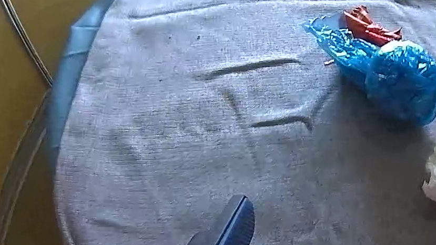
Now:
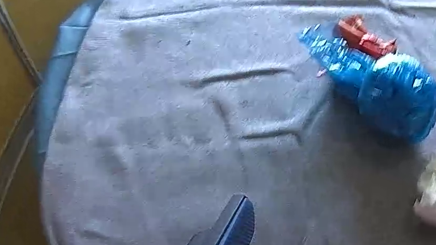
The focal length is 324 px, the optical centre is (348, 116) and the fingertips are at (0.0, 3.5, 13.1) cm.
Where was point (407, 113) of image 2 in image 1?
[412, 96]
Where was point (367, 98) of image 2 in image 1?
[374, 84]
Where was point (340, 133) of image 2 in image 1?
[349, 118]
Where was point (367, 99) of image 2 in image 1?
[373, 85]
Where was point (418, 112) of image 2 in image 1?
[423, 95]
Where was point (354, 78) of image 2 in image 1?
[360, 64]
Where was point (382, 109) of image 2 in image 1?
[387, 93]
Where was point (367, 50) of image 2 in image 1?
[372, 38]
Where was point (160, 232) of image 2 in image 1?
[172, 220]
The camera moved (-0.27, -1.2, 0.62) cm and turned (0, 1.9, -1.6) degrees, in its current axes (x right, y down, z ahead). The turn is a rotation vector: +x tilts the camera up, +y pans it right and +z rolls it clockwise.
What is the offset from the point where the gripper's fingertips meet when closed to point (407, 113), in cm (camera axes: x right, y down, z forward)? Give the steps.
Match in image 1: (412, 96)
Lens distortion: small
Corrected for the turn = (412, 96) rotated by (0, -1.9, 1.6) degrees = (401, 98)
Parallax in y = 98 - 113 = -15 px
Pixels from centre = 98 - 116 = -18 px
Depth = (focal length * move down - pixels from centre * move ahead) / parallax = (324 * (-1.2) - (-18) * 0.62) / (-15) = (-388.8 - (-11.16)) / (-15) = -377.64 / (-15) = 25.2 cm
Right of the camera = (x - centre x) * depth / focal length = (407 - 348) * 25.2 / 324 = 4.6 cm
Down from the camera = (y - centre y) * depth / focal length = (113 - 116) * 25.2 / 324 = -0.2 cm
Offset = (right, down, depth) - fingertips = (4.6, -0.2, 25.2) - (0.0, 3.5, 13.1) = (4.6, -3.7, 12.1) cm
If I closed now, would that point be between the fingertips? no
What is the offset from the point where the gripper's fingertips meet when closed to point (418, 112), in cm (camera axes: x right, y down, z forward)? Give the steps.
Match in image 1: (423, 95)
Lens distortion: small
Corrected for the turn = (423, 95) rotated by (0, -1.9, 1.6) degrees = (412, 97)
Parallax in y = 97 - 112 = -15 px
Pixels from centre = 97 - 116 = -19 px
Depth = (focal length * move down - pixels from centre * move ahead) / parallax = (324 * (-1.2) - (-19) * 0.62) / (-15) = (-388.8 - (-11.78)) / (-15) = -377.02 / (-15) = 25.1 cm
Right of the camera = (x - centre x) * depth / focal length = (418 - 348) * 25.1 / 324 = 5.4 cm
Down from the camera = (y - centre y) * depth / focal length = (112 - 116) * 25.1 / 324 = -0.3 cm
Offset = (right, down, depth) - fingertips = (5.4, -0.3, 25.1) - (0.0, 3.5, 13.1) = (5.4, -3.8, 12.0) cm
If I closed now, would that point be between the fingertips? no
